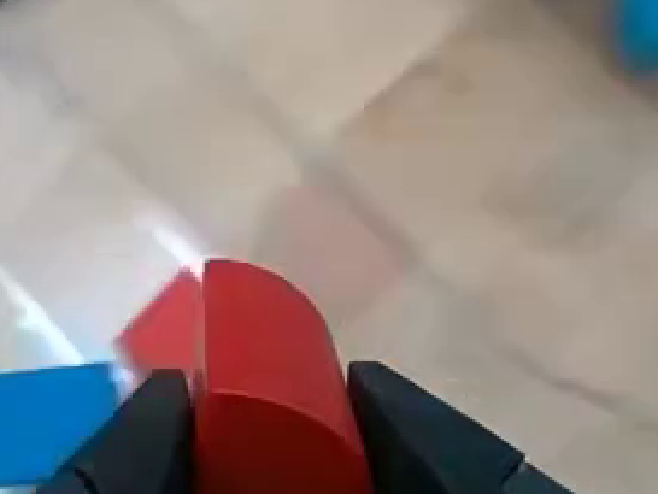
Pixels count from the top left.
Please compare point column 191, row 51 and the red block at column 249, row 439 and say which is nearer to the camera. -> The red block at column 249, row 439.
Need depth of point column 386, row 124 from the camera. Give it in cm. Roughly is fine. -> Around 26 cm.
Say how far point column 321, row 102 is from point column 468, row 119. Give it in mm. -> Around 48 mm.
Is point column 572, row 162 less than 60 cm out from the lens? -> Yes.
